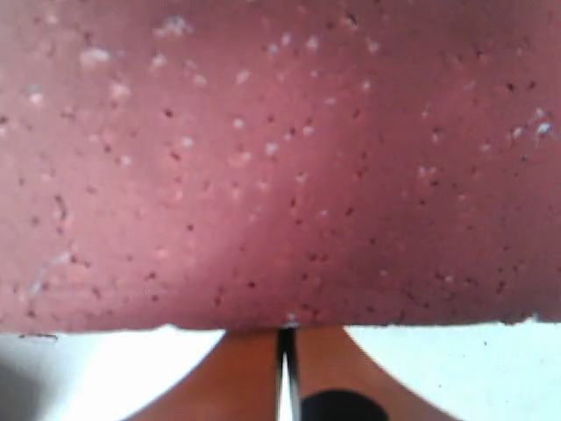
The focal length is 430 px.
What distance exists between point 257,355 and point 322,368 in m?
0.01

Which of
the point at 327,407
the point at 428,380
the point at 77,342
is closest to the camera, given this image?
the point at 327,407

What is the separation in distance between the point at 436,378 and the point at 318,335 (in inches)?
4.99

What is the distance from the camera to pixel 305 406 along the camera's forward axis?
6.1 centimetres

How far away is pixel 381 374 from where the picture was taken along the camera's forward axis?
71mm

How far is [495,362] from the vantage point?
0.19 meters

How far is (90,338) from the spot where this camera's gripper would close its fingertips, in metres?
0.08

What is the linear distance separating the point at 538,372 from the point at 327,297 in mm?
173

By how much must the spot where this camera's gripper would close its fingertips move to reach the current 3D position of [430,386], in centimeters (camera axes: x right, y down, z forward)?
(6.2, 5.0, 6.3)

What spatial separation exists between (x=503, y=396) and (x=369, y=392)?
0.16 meters

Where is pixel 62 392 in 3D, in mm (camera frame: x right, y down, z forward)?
(-75, 70, 152)

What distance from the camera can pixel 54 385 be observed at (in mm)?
152

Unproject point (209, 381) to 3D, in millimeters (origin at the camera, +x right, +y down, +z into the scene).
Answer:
(-11, 30, 68)

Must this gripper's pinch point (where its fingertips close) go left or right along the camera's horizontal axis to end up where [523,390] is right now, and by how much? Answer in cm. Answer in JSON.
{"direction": "right", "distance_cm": 10.7}

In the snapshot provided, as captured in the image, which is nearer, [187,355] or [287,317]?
[287,317]

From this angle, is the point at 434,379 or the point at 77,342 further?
the point at 434,379

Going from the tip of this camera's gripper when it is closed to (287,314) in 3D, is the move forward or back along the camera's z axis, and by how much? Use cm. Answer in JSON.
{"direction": "back", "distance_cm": 4.3}

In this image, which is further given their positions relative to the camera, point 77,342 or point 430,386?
point 430,386

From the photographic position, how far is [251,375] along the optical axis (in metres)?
0.07

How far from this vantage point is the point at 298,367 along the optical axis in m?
0.07

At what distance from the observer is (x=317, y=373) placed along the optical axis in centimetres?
7.1

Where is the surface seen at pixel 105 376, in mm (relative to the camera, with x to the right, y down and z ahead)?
(-62, 66, 155)

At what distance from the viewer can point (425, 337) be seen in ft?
0.60

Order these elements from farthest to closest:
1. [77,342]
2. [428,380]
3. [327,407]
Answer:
[428,380] → [77,342] → [327,407]

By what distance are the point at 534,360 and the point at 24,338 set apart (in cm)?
20.9

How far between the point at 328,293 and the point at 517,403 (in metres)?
0.17
